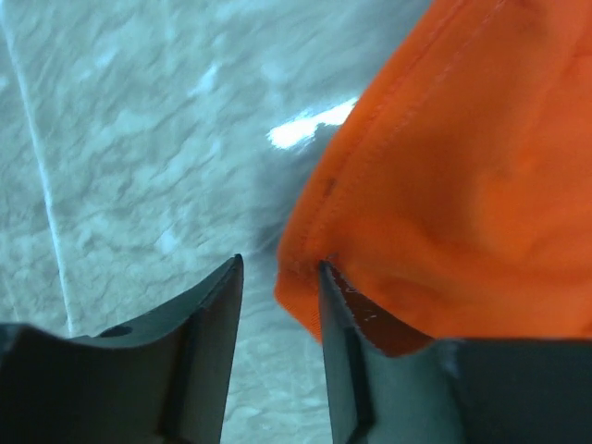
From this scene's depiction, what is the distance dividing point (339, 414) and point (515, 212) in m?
0.093

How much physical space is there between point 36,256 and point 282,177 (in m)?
0.155

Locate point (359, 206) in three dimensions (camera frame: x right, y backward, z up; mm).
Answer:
(25, -140, 7)

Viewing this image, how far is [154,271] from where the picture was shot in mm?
184

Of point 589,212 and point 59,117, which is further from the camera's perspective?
point 59,117

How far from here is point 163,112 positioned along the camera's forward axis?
0.504 ft

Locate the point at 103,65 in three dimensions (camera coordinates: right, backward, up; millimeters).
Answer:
(-82, -153, 68)

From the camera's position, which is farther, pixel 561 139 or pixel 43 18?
pixel 43 18

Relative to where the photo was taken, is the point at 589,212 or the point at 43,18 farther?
the point at 43,18

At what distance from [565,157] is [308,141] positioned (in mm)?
88

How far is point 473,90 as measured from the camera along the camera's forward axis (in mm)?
117

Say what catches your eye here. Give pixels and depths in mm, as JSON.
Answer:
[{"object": "sleeve hem", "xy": [304, 278], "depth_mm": 156}, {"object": "orange cloth", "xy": [462, 166], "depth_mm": 124}]

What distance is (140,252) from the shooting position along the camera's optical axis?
18.2cm

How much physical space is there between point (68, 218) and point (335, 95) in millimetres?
150

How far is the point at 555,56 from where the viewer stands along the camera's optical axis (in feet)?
0.356

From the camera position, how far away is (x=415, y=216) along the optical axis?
0.446ft

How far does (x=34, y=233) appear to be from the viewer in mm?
197

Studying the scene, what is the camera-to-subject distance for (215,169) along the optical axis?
0.156 m
